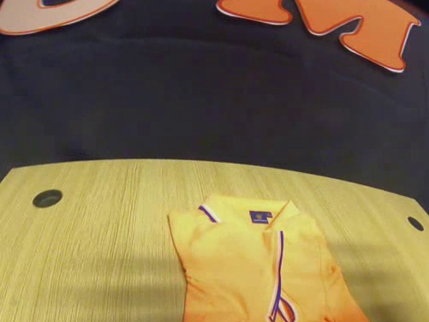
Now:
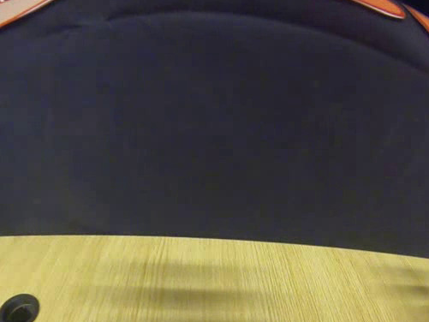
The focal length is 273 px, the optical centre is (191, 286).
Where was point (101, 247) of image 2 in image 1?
[97, 167]
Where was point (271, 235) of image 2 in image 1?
[205, 156]
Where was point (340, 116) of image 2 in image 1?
[242, 85]
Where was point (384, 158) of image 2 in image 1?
[274, 107]
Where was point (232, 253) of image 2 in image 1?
[180, 166]
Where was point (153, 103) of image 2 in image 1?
[136, 82]
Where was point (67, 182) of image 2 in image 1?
[79, 126]
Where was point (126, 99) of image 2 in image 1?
[121, 80]
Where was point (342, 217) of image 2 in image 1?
[250, 144]
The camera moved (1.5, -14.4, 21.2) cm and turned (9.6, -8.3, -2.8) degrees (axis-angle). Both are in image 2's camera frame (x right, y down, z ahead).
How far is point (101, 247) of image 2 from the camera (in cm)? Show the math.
Same point in image 1: (97, 167)
Lens distortion: too large to triangulate
Depth by eye ≈ 35.8 cm
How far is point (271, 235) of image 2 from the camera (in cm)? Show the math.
Same point in image 1: (205, 156)
Lens distortion: too large to triangulate
Depth by eye ≈ 35.5 cm
